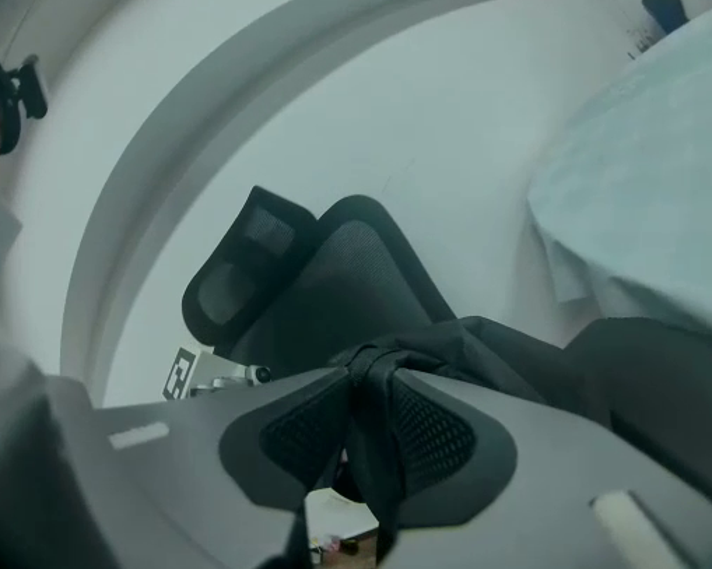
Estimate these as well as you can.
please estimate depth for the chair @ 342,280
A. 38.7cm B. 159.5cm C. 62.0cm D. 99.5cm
A. 38.7cm
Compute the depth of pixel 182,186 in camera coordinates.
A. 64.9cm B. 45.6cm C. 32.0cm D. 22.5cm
B. 45.6cm
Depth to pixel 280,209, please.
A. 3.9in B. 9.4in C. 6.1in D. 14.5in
D. 14.5in
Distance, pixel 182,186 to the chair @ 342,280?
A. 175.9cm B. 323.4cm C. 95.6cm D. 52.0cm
D. 52.0cm
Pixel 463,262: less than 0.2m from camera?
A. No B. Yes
A. No
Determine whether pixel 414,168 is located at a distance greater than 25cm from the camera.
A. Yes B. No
A. Yes
